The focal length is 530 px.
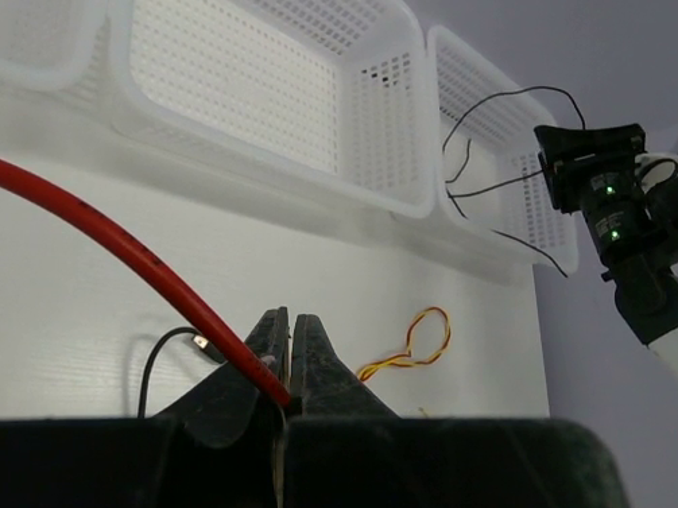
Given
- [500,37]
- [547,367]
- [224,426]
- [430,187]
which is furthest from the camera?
[547,367]

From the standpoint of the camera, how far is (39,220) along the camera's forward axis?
374 millimetres

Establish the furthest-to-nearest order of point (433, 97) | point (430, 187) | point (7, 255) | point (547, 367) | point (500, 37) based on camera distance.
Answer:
point (547, 367) → point (500, 37) → point (433, 97) → point (430, 187) → point (7, 255)

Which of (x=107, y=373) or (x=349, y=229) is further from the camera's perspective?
(x=349, y=229)

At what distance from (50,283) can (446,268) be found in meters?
0.51

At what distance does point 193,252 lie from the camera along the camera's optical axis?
45.9cm

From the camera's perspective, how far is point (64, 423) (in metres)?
0.03

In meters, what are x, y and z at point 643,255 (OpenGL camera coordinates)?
(0.287, -0.001, -0.508)

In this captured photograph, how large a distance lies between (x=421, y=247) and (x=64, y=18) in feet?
1.61

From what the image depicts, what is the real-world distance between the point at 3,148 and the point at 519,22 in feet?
1.92

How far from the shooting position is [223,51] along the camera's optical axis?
1.737 ft

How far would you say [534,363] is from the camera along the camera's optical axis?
2.806 ft

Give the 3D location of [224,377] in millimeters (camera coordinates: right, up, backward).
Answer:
(-21, -22, -94)

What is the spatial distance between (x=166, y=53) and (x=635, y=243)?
1.564ft

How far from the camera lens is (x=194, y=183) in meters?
0.48

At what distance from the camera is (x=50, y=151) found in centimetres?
39.0

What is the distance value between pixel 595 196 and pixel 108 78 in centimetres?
47.4

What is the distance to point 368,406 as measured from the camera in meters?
0.08

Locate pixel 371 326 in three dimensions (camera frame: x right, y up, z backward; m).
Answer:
(0.036, -0.083, -0.601)

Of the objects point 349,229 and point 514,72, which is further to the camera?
point 514,72

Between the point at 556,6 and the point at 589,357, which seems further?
the point at 589,357

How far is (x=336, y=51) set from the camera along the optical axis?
63.8cm

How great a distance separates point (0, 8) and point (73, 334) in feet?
0.82
